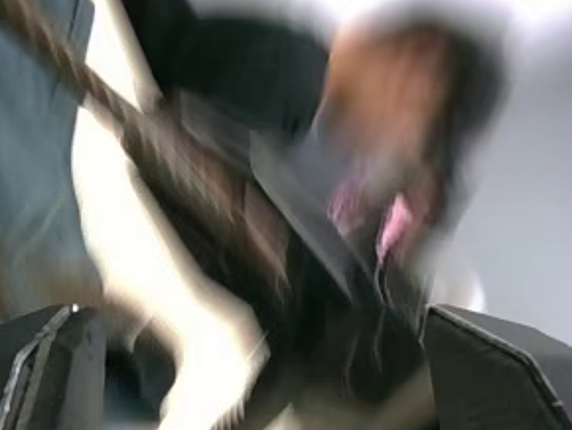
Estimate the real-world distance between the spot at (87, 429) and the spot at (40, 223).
25.6 cm.
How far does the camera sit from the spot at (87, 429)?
8.0 cm.
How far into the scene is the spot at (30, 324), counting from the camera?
7.7 cm.
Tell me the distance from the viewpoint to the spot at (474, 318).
9.1 cm.
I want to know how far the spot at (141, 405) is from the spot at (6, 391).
27.6 cm.
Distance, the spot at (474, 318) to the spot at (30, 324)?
5.0 cm.
